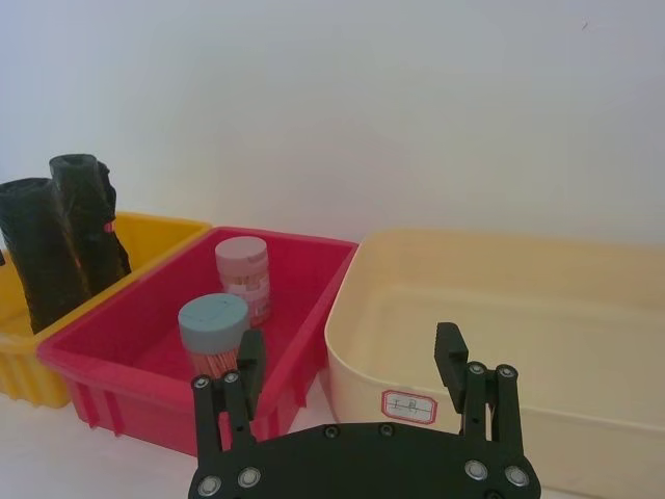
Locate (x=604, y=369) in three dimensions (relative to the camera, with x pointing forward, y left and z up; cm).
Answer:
(36.7, -24.5, -10.9)

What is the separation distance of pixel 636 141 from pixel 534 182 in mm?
96

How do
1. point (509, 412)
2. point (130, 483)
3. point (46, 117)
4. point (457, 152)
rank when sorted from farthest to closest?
point (46, 117) > point (457, 152) > point (130, 483) > point (509, 412)

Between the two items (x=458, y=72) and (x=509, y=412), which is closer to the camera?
(x=509, y=412)

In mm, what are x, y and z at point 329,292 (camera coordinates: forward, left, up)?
(348, 4, -37)

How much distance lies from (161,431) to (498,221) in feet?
1.280

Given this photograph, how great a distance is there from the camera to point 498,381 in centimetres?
14.2

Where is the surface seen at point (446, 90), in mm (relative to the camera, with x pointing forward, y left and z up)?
(413, -114, 161)

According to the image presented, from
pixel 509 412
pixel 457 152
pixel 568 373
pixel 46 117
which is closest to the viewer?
pixel 509 412

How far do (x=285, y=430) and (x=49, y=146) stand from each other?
614mm

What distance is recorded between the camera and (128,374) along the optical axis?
0.850 feet

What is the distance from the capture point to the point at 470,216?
1.534 ft

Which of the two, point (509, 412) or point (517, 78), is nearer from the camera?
point (509, 412)

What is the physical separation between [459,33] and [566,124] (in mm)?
139

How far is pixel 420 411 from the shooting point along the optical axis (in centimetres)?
23.7

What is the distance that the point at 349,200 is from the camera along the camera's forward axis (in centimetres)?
50.6

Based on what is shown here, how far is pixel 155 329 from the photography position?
0.386 meters

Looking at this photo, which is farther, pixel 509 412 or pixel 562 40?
pixel 562 40

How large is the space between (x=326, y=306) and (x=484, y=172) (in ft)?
0.786

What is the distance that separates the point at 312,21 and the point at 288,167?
168 mm

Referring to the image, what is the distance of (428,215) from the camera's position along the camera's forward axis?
0.482 meters

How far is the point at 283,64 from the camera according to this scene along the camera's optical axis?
0.452 metres

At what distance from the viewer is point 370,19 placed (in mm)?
399
